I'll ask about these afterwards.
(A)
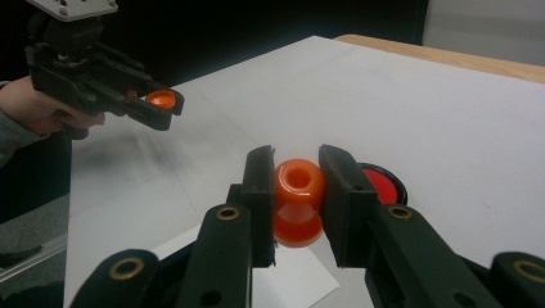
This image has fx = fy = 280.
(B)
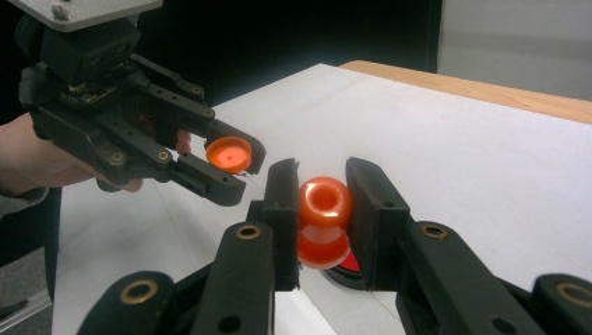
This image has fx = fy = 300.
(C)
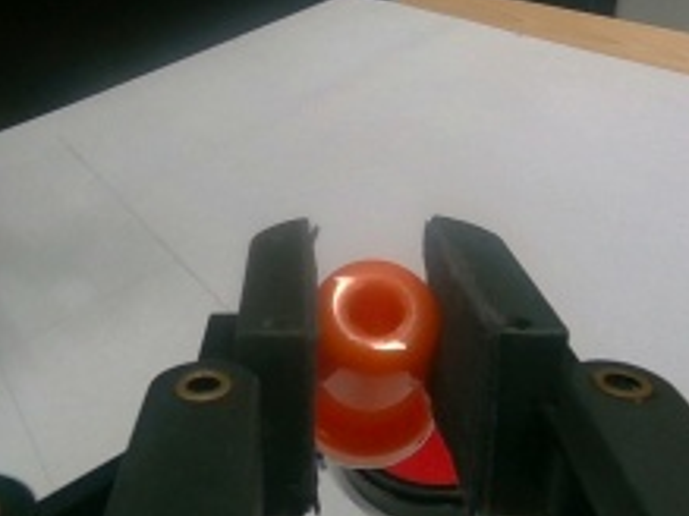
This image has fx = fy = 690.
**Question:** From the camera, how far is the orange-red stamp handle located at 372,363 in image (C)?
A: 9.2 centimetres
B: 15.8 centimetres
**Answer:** A

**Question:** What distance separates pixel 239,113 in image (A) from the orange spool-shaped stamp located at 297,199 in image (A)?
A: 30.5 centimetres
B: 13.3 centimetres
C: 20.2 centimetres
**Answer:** A

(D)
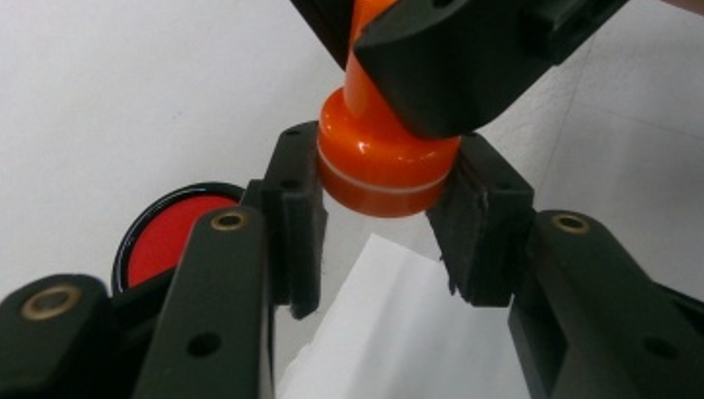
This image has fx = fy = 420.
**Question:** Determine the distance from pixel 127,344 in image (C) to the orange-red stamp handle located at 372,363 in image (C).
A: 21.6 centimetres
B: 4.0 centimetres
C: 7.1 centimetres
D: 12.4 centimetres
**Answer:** A

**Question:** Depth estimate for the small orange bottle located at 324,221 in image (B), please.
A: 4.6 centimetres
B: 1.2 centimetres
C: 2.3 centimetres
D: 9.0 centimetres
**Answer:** D

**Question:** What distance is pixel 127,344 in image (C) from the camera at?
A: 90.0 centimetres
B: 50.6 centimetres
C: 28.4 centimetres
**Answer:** C

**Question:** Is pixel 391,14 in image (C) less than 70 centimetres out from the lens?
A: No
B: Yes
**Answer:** B

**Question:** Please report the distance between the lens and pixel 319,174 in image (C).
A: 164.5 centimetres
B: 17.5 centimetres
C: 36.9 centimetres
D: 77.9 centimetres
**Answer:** C

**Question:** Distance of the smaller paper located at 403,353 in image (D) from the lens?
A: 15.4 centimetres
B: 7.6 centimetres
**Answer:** A

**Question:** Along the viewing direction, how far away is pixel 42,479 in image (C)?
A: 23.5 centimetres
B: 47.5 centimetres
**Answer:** A

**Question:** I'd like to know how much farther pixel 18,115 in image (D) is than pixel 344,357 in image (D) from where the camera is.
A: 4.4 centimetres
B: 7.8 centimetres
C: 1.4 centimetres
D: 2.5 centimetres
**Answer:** B

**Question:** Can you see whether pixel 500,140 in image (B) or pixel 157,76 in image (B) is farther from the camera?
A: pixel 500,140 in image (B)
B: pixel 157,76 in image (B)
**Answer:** A

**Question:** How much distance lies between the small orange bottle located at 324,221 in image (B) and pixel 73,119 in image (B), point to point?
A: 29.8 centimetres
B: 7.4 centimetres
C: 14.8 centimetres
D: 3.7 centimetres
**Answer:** C

